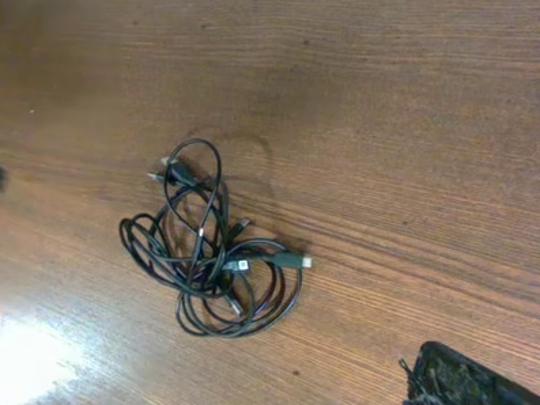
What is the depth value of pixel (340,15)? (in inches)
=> About 16.7 inches from the camera.
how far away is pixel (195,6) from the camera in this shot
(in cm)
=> It's 49.1 centimetres away.
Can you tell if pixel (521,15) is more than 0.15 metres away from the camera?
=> Yes
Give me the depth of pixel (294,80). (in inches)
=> Roughly 16.6 inches.
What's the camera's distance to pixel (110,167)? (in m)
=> It's roughly 0.475 metres from the lens.
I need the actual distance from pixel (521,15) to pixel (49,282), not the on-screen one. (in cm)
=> Estimated: 50.7 centimetres.
